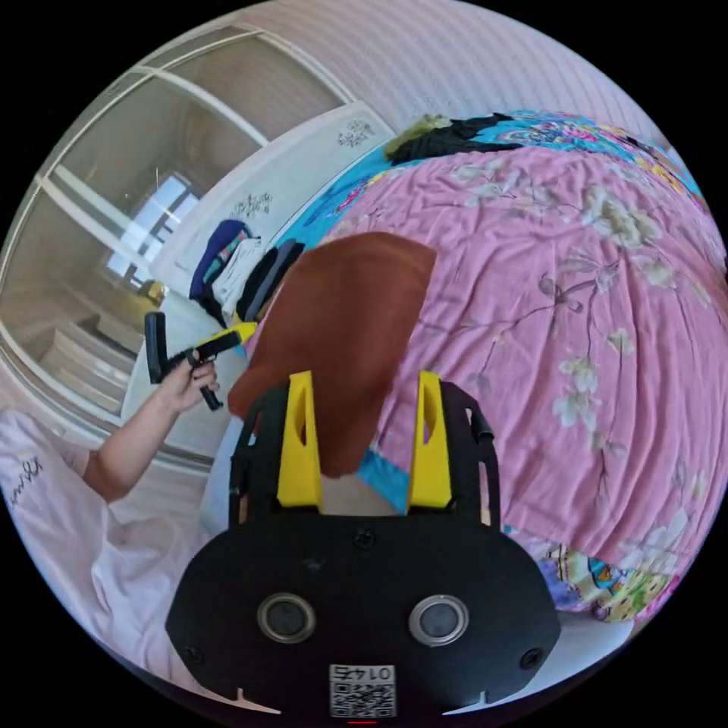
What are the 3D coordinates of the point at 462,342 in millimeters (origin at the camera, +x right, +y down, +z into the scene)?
(121, -33, 241)

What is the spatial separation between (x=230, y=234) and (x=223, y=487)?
3.053ft

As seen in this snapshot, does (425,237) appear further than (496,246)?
Yes

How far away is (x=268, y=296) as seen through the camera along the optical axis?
2.329ft

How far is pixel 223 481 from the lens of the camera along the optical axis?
0.33m

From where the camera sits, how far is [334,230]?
692mm

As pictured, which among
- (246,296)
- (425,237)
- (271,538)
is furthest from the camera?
(246,296)

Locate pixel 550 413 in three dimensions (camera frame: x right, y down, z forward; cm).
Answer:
(17.9, 4.2, 15.2)

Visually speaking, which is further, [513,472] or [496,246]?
[496,246]

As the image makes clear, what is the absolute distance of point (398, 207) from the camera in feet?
1.62

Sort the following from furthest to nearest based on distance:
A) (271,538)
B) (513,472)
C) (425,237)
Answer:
(425,237)
(513,472)
(271,538)

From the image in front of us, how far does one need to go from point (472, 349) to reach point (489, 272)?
13.5 cm

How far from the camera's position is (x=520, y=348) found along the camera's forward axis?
197 millimetres

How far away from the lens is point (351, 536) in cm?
4.4

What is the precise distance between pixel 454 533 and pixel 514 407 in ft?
0.61

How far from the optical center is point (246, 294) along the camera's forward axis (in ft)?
2.33

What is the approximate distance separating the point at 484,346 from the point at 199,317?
163.5cm

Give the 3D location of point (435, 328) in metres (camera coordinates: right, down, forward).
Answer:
(0.096, -0.055, 0.271)

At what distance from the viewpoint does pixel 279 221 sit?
1.07 meters

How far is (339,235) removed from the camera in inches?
25.12

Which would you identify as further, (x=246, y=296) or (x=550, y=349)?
(x=246, y=296)

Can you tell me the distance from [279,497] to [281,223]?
1.49 meters

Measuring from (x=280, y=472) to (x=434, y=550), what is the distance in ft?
0.18
